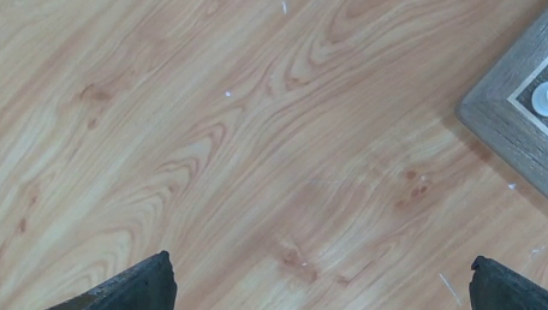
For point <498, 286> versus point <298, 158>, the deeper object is point <298, 158>.
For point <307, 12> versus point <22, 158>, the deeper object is point <22, 158>.
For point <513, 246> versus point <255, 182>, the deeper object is point <255, 182>.
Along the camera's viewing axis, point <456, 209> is twelve inches out.
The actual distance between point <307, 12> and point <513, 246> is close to seven inches.
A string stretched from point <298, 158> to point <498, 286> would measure eight inches.
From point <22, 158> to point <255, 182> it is seven inches.
